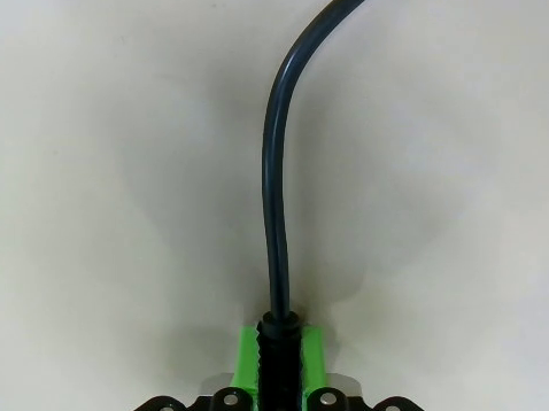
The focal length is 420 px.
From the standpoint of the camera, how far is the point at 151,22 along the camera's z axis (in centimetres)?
12.8

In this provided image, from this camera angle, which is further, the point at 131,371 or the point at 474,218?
the point at 131,371

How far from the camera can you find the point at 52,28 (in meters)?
0.128

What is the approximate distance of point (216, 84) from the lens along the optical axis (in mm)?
133

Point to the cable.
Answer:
(279, 183)

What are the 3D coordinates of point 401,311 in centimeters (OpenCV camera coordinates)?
(4.9, 4.0, 15.2)

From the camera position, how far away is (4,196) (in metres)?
0.144

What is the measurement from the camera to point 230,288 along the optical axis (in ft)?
0.496

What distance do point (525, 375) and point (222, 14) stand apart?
0.651ft

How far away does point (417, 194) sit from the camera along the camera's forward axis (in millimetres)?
140

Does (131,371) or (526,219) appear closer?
(526,219)

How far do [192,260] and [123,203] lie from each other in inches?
1.28

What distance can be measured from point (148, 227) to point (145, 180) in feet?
0.057

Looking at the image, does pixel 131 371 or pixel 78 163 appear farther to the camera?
pixel 131 371

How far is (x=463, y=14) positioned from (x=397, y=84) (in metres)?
0.036

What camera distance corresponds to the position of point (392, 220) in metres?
0.143

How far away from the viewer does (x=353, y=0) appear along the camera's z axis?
12.0cm

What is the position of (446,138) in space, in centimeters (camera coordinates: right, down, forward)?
(5.9, -2.4, 13.5)
